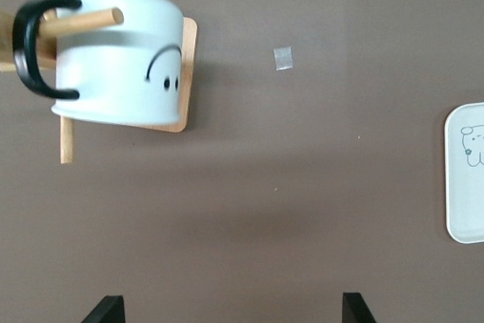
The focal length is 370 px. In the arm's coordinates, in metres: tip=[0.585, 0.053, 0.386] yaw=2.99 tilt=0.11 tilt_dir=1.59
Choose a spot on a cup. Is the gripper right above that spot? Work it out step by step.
Cup: pixel (117, 70)
Where the gripper would land: (247, 154)
Offset right in the image ~ -0.080 m
Offset up in the image ~ 0.107 m
Image right, in the arm's axes = (cos(yaw), sin(yaw)) = (cos(2.99), sin(2.99)) = (-0.989, 0.151)
Image up, in the arm's axes = (-sin(yaw), cos(yaw)) = (-0.151, -0.989)
Move = offset right * image right + offset up * image up = -0.080 * (-0.989, 0.151) + 0.107 * (-0.151, -0.989) = (0.063, -0.118) m
New position = tip + move = (0.585, 0.053) + (0.063, -0.118) = (0.648, -0.065) m
Length of the move = sqrt(0.063**2 + (-0.118)**2) = 0.134 m
Lined up (within 0.02 m)? 0.134 >= 0.02, so no
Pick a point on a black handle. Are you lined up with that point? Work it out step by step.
Black handle: pixel (26, 23)
Where the gripper would land: (247, 154)
Offset right in the image ~ -0.119 m
Offset up in the image ~ 0.132 m
Image right, in the arm's axes = (cos(yaw), sin(yaw)) = (cos(2.99), sin(2.99)) = (-0.989, 0.151)
Image up, in the arm's axes = (-sin(yaw), cos(yaw)) = (-0.151, -0.989)
Move = offset right * image right + offset up * image up = -0.119 * (-0.989, 0.151) + 0.132 * (-0.151, -0.989) = (0.098, -0.149) m
New position = tip + move = (0.585, 0.053) + (0.098, -0.149) = (0.683, -0.096) m
Length of the move = sqrt(0.098**2 + (-0.149)**2) = 0.178 m
Lined up (within 0.02 m)? 0.178 >= 0.02, so no
